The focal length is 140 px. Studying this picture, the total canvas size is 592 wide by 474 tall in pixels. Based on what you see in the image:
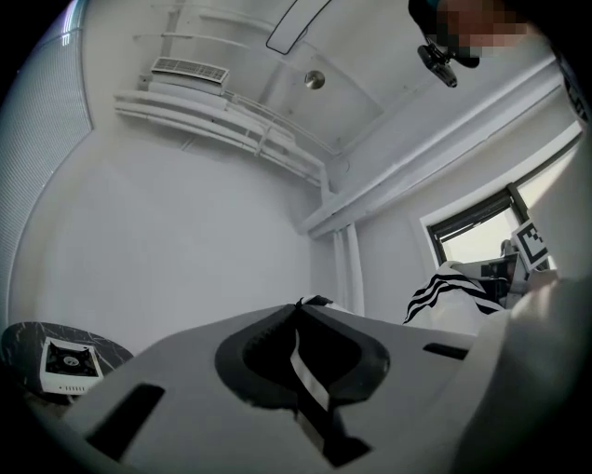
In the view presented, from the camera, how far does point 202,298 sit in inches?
37.36

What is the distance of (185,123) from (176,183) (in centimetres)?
75.2

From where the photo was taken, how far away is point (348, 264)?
1375 mm

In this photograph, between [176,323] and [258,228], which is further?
[258,228]

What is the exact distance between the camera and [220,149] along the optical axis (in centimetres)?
157.7

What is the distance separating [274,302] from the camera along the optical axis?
1261 millimetres

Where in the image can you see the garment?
(454, 296)

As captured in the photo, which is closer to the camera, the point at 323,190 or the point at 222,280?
the point at 222,280

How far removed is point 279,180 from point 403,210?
161.3 cm

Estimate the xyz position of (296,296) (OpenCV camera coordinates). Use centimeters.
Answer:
(0.5, 62.8, 141.1)

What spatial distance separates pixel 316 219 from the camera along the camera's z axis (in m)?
1.474

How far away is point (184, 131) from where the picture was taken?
4.438 ft

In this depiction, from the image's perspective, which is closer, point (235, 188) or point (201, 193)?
point (201, 193)

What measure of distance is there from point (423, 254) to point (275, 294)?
137.2 centimetres

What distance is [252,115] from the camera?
1.306 m

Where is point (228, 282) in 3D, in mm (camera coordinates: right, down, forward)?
(-579, 393, 1110)

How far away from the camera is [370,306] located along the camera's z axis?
1.176 m

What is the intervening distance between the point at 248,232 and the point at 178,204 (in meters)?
0.747
